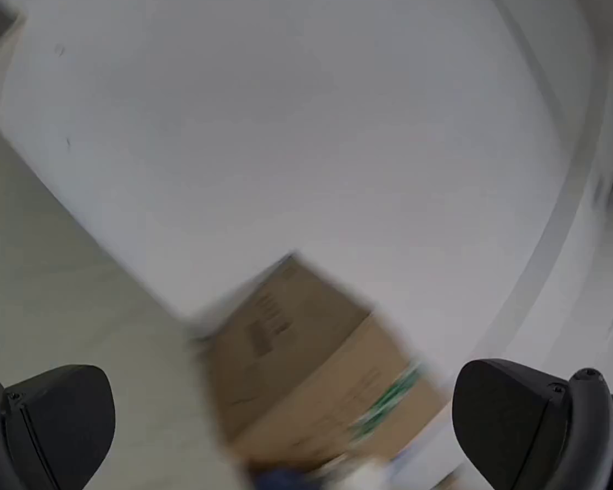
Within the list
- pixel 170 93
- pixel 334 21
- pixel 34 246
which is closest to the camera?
pixel 34 246

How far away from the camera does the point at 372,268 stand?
142.9 cm

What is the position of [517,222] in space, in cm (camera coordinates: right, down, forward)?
(143.5, -11.7, 181.1)

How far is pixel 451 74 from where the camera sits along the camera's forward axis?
139.1 cm

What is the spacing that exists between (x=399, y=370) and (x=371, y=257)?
0.697 m

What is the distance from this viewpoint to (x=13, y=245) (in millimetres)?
480

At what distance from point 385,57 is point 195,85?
0.866 meters

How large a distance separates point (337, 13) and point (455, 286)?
1549mm

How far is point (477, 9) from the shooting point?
1408 millimetres

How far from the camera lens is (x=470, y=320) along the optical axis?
1.806 metres

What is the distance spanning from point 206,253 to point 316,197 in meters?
0.493

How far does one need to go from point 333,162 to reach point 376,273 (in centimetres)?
55.4

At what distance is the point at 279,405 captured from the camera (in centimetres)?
66.4

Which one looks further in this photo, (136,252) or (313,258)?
(313,258)

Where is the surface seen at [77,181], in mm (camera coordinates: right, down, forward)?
(-828, -210, 908)

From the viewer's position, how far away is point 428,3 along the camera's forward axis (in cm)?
126.9

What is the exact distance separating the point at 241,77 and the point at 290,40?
26.9cm

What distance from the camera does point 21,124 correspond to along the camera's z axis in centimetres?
77.2

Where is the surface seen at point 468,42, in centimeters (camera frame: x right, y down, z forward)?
(97.5, -114.7, 140.7)

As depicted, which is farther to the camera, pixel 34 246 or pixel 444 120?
pixel 444 120

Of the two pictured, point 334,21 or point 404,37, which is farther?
point 404,37

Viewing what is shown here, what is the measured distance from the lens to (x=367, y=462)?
2.656ft

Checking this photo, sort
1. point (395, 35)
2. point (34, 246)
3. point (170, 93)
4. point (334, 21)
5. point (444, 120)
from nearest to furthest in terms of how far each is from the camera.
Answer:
1. point (34, 246)
2. point (170, 93)
3. point (334, 21)
4. point (395, 35)
5. point (444, 120)
